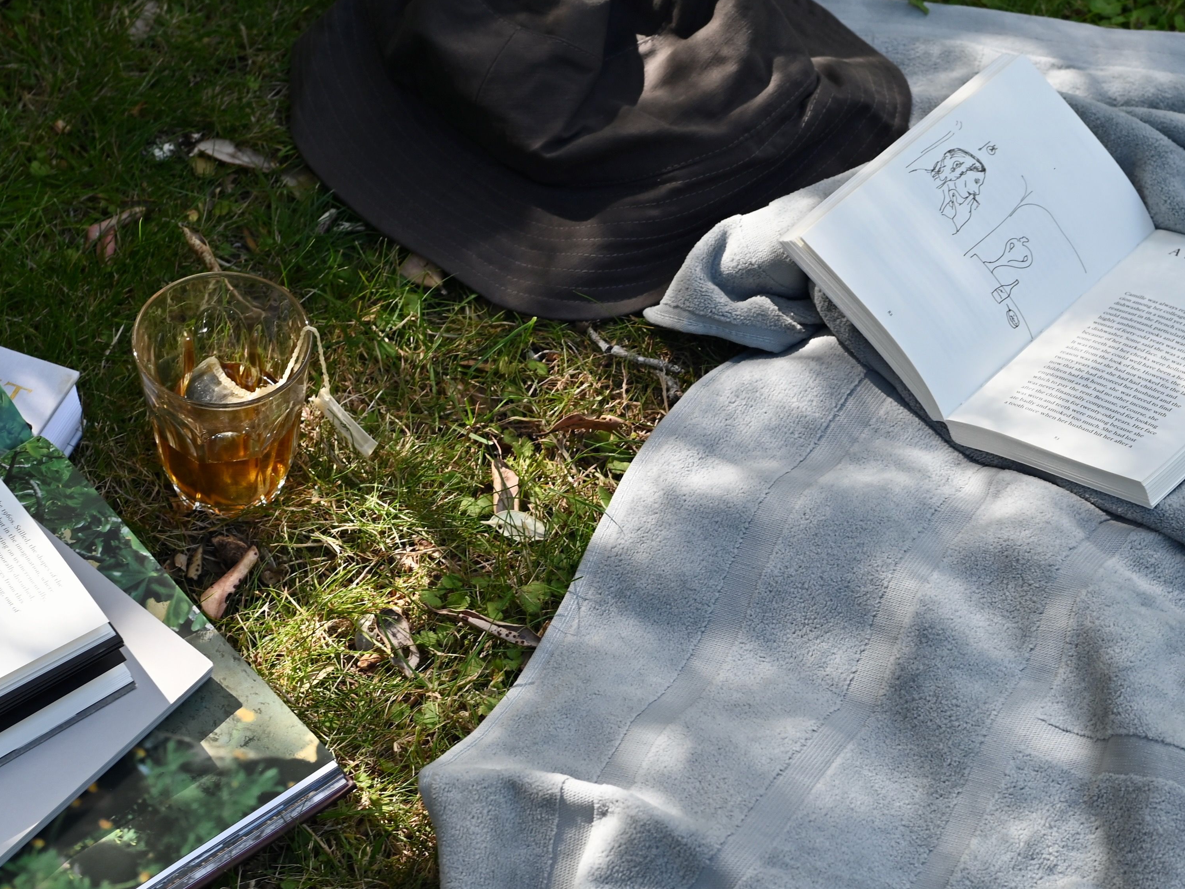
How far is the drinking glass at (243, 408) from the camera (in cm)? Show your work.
Edge pixels: (223, 270), (223, 513)
Physical span ≈ 32.1 cm
Span in pixels = 513 − 270 = 243 px
Focal length ≈ 1690 px
Depth = focal length × physical span / span in pixels = 1690 × 32.1 / 243 = 223.2 cm
